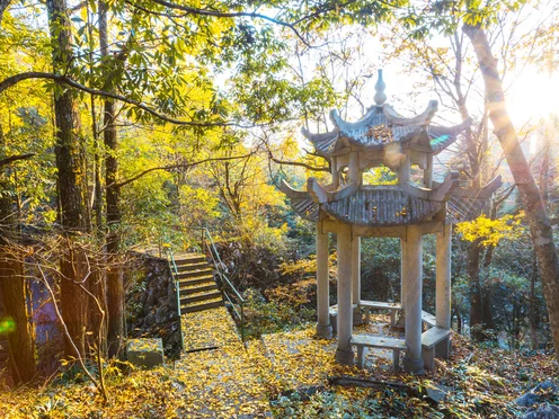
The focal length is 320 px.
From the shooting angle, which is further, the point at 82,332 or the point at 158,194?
the point at 158,194

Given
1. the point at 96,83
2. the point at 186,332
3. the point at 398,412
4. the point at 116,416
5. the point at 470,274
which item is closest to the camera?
the point at 96,83

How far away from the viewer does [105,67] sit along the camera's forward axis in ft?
9.97

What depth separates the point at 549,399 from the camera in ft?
16.6

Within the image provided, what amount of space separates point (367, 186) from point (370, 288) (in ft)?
27.7

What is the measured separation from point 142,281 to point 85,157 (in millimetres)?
6966

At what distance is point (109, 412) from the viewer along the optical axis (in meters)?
4.04

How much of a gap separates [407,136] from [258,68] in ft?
9.83

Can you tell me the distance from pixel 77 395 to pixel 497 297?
14196 mm

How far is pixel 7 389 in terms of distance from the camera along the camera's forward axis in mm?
5827

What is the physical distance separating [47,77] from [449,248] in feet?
23.3

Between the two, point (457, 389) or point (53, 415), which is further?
point (457, 389)

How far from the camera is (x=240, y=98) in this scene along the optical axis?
18.4 feet

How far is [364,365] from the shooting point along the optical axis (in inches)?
248

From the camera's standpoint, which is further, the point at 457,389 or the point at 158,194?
the point at 158,194

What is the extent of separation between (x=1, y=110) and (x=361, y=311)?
904 cm

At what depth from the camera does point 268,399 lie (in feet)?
16.0

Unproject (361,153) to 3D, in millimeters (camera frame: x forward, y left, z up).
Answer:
(6577, -1665, 1137)

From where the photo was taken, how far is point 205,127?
4.01m

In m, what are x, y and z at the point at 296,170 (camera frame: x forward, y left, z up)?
(21.66, -1.16, 2.62)

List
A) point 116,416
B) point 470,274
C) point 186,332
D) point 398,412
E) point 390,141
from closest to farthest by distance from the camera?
point 116,416 → point 398,412 → point 390,141 → point 186,332 → point 470,274

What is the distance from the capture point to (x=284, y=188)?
22.5ft

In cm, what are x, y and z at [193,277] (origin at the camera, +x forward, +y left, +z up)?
(1050, 287, -226)
